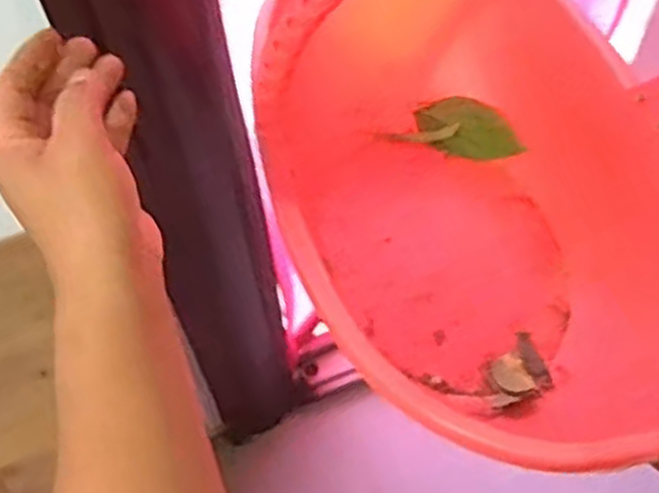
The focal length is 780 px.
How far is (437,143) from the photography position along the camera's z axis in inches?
31.26

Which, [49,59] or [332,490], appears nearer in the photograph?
[49,59]

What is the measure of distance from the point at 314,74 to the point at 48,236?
0.47 metres

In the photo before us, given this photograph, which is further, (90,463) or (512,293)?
(512,293)

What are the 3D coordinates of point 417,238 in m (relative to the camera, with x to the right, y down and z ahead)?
(0.083, -0.007, 0.728)

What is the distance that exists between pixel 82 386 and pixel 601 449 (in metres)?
0.28

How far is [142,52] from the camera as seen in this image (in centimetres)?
69.0

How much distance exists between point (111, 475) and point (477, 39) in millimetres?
569

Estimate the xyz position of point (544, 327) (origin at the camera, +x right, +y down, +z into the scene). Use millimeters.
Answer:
(189, 71, 681)

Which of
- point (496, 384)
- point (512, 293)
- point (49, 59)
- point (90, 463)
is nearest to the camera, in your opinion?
point (90, 463)

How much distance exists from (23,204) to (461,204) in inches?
19.04

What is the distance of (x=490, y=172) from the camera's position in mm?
778

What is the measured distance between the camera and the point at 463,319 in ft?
2.25

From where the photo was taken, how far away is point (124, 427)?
1.165ft

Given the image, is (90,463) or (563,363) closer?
(90,463)

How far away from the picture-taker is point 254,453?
1416 millimetres

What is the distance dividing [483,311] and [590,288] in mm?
96

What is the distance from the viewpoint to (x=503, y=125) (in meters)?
0.78

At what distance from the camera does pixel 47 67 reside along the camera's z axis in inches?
15.96

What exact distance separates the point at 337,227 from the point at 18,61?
365 millimetres

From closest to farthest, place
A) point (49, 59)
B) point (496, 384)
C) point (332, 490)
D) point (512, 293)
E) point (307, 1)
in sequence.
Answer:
point (49, 59), point (307, 1), point (496, 384), point (512, 293), point (332, 490)

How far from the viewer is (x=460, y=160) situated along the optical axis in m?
0.79

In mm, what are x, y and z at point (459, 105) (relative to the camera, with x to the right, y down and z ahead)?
(133, -144, 789)
